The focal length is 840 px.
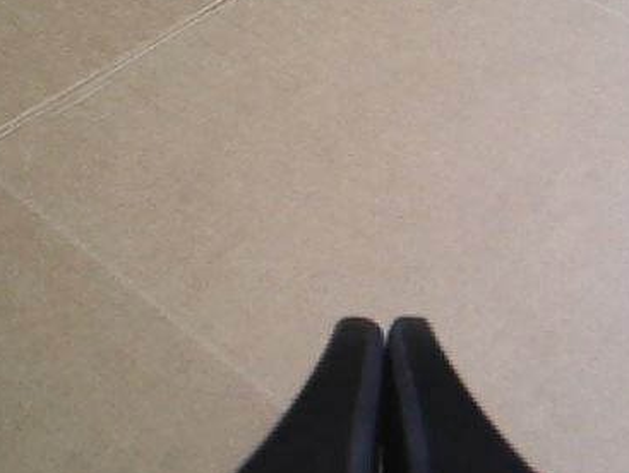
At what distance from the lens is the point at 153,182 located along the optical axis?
32.0 cm

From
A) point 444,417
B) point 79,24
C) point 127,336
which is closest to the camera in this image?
point 444,417

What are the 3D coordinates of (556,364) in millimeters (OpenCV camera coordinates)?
(83, 44, 293)

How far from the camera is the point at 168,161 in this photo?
0.33 meters

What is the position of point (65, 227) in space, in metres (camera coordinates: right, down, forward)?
(-0.086, -0.004, 0.305)

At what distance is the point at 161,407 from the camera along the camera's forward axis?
0.888ft

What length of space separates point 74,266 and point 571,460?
17.5cm

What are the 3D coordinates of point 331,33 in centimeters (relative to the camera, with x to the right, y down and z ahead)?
(0.8, -9.2, 38.0)

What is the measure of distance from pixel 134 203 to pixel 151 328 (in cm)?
5.2

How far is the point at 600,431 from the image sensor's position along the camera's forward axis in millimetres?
281

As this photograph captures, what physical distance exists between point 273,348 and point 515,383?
8.2cm

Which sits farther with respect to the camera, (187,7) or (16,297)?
(187,7)

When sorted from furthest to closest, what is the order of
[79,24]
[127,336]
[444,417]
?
[79,24] > [127,336] > [444,417]

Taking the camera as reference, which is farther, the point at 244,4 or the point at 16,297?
the point at 244,4

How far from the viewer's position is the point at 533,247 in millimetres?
322

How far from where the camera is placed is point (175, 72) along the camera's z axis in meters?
0.35

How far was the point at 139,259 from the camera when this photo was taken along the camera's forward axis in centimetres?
30.0

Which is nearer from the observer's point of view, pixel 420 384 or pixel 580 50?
pixel 420 384

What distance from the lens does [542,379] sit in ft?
0.95

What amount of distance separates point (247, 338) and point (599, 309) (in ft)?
0.42

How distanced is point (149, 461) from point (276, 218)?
0.10 m

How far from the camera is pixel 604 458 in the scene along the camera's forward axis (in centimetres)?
27.5

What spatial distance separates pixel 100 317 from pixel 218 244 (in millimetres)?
47
